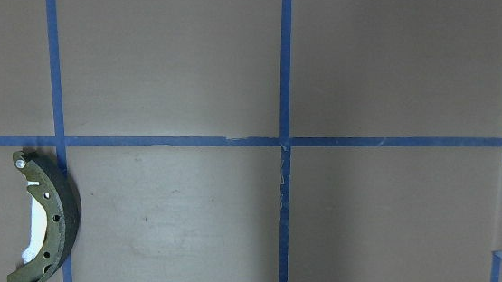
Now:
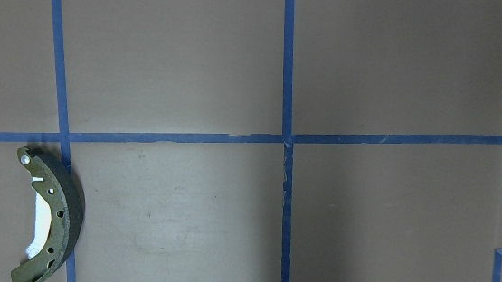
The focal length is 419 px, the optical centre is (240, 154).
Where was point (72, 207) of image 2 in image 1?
[68, 211]
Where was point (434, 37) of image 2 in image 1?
[432, 39]
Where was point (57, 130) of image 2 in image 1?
[52, 134]
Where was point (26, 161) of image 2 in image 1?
[21, 165]
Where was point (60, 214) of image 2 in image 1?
[56, 219]
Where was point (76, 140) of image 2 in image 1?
[72, 144]
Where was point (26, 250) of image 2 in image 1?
[22, 255]
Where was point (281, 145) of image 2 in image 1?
[279, 148]
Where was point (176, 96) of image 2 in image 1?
[173, 99]
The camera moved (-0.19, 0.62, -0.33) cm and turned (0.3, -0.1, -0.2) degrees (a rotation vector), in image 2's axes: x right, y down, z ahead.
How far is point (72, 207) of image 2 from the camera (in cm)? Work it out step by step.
Same point in image 1: (68, 211)
Lens distortion: small
Without the rotation = (68, 211) rotated by (-0.3, 0.1, 0.2) degrees = (69, 213)
Parallax in y = 213 - 207 = 6 px, too small to triangulate
Depth ≈ 44.0 cm
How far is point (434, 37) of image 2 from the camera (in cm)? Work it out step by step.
Same point in image 1: (432, 39)
Lens distortion: small
Without the rotation = (432, 39) rotated by (-0.3, 0.1, 0.2) degrees = (433, 42)
Parallax in y = 42 - 37 = 5 px, too small to triangulate
Depth ≈ 43.7 cm
